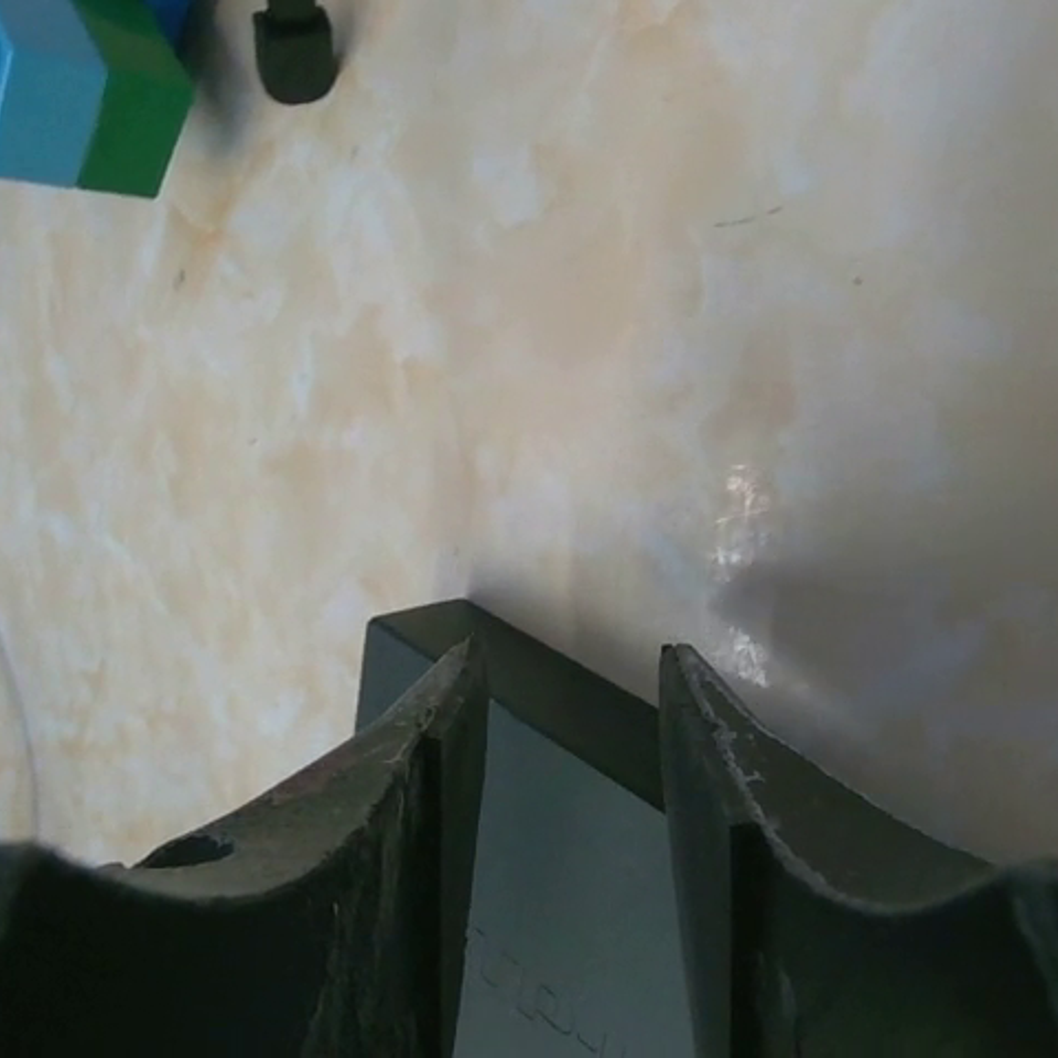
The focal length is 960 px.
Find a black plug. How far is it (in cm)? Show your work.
Location: (296, 49)
Edges: (256, 55), (333, 48)
Span in the image = √((333 - 256)² + (55 - 48)²) = 77 px
True span ≈ 1.6 cm
Depth = focal length · true span / span in the image = 960 · 1.6 / 77 = 19.9 cm
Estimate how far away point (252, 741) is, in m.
0.273
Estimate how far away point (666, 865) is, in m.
0.145
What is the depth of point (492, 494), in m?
0.195
